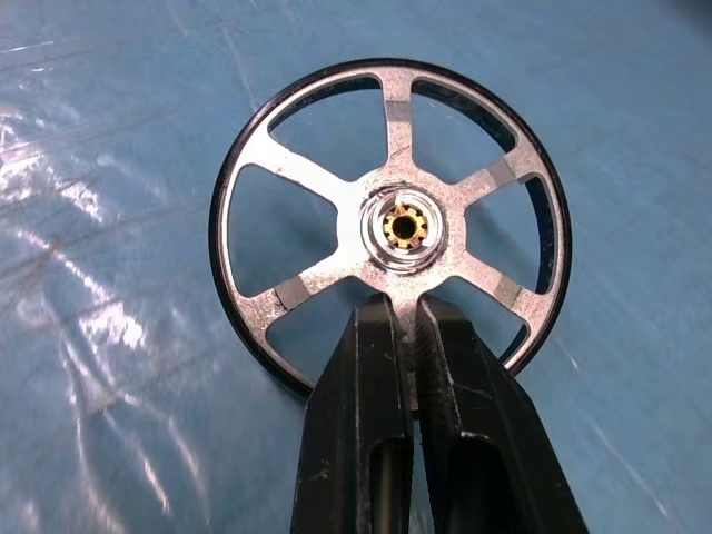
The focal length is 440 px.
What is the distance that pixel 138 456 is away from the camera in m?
0.102

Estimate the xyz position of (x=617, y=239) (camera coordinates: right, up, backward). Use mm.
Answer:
(102, 11, -165)

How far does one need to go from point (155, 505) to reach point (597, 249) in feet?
0.527

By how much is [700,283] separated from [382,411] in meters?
0.164

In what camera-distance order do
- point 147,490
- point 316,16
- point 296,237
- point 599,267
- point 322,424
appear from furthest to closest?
1. point 316,16
2. point 599,267
3. point 296,237
4. point 147,490
5. point 322,424

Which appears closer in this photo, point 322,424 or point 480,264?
point 322,424

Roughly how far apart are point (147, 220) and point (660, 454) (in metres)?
0.167

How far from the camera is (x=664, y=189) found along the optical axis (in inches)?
7.27

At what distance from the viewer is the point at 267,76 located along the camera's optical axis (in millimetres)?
165

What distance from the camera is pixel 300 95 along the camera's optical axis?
102 millimetres

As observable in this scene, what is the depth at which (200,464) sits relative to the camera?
4.08 inches

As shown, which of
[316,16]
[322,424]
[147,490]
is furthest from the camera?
[316,16]

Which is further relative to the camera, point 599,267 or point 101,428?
point 599,267

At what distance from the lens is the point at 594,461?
0.124 m

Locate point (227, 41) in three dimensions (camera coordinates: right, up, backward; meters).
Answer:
(-0.047, 0.089, -0.169)

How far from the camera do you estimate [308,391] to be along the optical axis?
103mm

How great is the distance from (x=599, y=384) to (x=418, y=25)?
0.169 metres

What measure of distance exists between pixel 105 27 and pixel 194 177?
0.075 meters

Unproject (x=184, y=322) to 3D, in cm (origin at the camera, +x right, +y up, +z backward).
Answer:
(-4.4, -1.4, -11.8)

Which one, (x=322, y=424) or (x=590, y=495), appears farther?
(x=590, y=495)

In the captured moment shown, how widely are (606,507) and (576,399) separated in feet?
0.094

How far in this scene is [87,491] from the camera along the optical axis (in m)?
0.097

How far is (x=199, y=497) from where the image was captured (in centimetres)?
10.1
